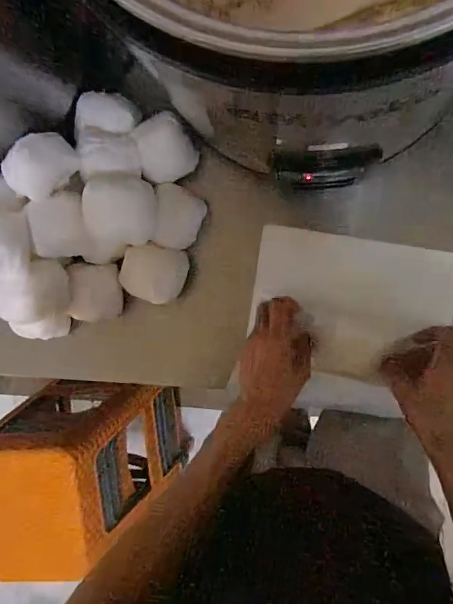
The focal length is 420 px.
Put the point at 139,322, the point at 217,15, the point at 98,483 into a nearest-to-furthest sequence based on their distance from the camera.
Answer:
the point at 217,15
the point at 139,322
the point at 98,483

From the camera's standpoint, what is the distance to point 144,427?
1.134 metres

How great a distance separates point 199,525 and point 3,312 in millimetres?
339

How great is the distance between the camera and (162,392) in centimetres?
123.5

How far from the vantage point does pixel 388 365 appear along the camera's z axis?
0.489m

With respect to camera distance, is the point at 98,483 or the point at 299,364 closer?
the point at 299,364

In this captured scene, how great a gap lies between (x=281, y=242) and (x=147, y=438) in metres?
0.783

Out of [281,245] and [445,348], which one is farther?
[281,245]

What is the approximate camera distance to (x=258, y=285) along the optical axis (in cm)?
56.3

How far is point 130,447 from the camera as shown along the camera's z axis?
1.089 meters

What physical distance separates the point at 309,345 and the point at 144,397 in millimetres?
719

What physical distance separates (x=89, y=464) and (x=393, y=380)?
0.688 m

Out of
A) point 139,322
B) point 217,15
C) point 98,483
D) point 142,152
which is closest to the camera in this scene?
point 217,15

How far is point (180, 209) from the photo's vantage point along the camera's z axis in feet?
1.738

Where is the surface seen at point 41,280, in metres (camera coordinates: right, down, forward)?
(-0.221, -0.026, 0.524)

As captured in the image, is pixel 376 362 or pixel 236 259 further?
pixel 236 259

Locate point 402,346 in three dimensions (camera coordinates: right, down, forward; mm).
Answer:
(209, 52, 488)

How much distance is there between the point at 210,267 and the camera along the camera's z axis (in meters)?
0.871

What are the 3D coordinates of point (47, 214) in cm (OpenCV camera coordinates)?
(-21.1, -10.5, 51.1)

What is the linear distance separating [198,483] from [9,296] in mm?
309

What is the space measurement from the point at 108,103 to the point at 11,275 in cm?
24.3

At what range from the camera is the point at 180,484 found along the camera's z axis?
47.8 centimetres

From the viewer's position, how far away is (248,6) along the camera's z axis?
0.403 m
